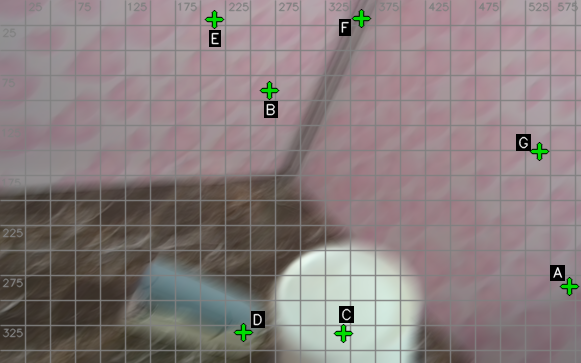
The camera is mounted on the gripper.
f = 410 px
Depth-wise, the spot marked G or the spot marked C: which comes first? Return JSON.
{"estimate": "spot marked C"}
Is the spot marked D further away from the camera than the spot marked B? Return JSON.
{"estimate": false}
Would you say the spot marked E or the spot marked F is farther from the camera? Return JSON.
{"estimate": "spot marked F"}
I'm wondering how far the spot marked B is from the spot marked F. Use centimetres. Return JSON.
{"estimate_cm": 24.1}
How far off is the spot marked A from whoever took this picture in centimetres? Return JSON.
{"estimate_cm": 62.8}
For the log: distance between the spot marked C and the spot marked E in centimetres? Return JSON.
{"estimate_cm": 66.1}
